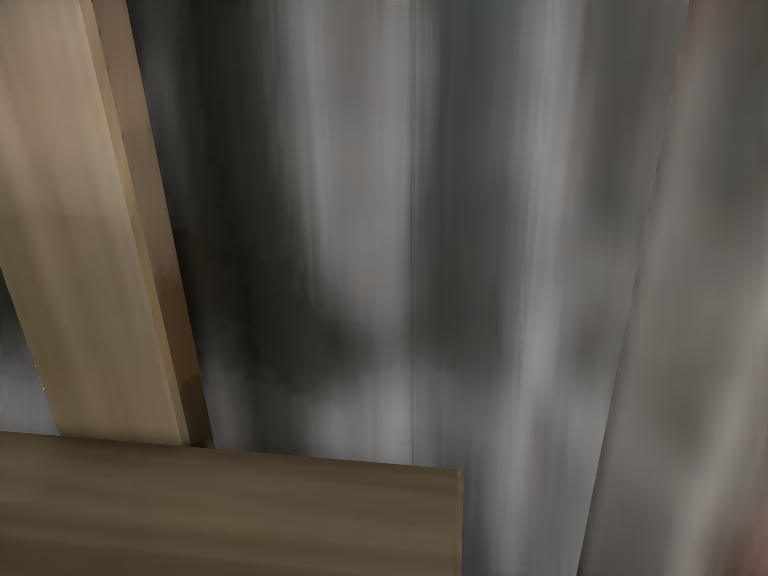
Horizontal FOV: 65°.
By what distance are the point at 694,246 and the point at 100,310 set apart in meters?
0.191

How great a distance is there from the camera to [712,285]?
0.655 feet

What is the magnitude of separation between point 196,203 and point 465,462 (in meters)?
0.146

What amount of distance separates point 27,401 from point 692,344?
0.273 meters

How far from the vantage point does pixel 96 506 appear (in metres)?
0.185

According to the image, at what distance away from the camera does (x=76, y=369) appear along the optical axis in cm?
20.1

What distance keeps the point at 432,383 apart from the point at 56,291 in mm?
137

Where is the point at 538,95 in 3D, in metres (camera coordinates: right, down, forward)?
(0.044, -0.054, 0.172)

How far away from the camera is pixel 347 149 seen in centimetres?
19.3

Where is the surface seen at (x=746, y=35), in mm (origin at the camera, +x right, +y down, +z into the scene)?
(100, -70, 168)

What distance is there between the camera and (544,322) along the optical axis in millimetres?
207

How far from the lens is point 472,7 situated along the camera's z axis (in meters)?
0.171

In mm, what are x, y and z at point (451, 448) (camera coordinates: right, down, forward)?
(28, 66, 249)

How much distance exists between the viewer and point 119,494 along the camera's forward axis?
0.622ft

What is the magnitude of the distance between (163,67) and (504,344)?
14.7 centimetres

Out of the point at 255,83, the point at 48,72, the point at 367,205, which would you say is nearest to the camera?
the point at 48,72

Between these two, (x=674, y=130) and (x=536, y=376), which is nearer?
(x=674, y=130)

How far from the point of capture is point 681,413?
0.736ft

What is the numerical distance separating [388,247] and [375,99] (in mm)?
51

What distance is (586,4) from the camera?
16.1 centimetres

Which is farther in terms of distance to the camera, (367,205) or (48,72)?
(367,205)

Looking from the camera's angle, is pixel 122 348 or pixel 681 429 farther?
pixel 681 429

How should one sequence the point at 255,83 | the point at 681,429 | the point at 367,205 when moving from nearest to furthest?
the point at 255,83 < the point at 367,205 < the point at 681,429
